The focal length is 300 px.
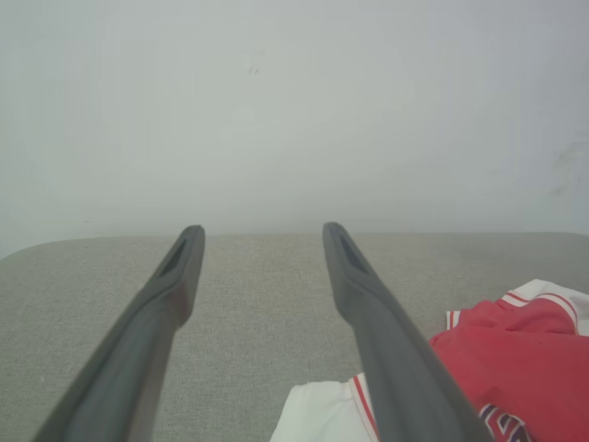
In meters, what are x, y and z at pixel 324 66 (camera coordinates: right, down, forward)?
(0.056, -0.291, 0.556)

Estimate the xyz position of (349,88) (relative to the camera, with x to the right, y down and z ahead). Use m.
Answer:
(0.105, -0.258, 0.579)

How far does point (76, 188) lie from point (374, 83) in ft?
2.14

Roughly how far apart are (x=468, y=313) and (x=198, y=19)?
594mm

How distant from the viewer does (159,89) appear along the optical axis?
1.757ft

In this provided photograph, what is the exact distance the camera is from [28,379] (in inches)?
9.72

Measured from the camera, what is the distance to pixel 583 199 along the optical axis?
0.77 m

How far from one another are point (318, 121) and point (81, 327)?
0.51 m

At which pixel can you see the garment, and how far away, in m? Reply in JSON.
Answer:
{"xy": [548, 362], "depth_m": 0.233}

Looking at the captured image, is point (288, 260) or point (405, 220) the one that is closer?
point (288, 260)

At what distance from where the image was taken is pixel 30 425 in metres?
0.22

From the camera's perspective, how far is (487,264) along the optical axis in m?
0.45

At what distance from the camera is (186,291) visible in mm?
79

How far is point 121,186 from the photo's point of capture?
612 mm

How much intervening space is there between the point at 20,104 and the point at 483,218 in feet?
3.41

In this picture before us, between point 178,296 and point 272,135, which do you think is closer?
point 178,296

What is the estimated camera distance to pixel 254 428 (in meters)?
0.23

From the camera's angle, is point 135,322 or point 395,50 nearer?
point 135,322
